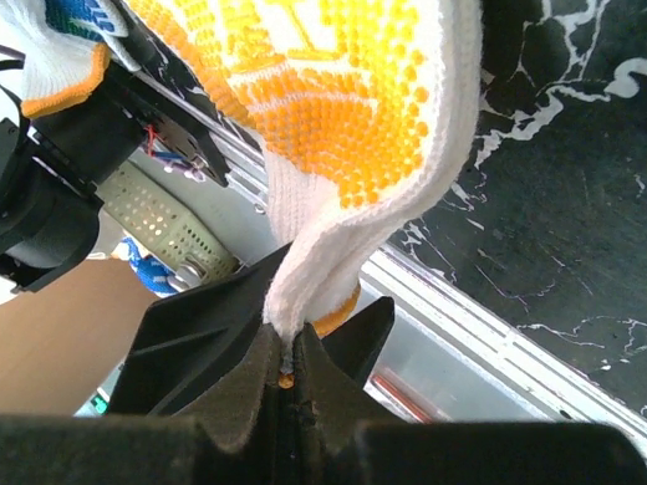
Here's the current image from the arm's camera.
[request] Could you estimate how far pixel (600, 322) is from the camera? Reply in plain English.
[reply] Its depth is about 15.1 cm.
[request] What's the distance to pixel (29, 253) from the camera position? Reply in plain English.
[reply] Pixel (29, 253) sits about 30.8 cm away.
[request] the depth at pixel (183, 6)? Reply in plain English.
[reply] That's 14.4 cm.
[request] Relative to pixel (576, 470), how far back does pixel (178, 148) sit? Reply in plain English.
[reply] 32.3 cm behind.
